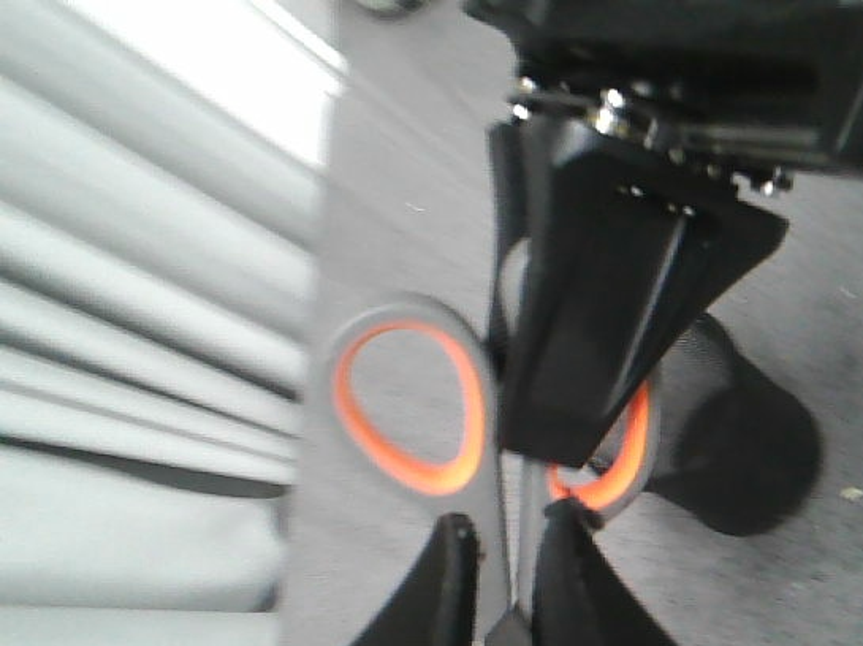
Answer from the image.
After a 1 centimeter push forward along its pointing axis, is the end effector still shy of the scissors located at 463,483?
yes
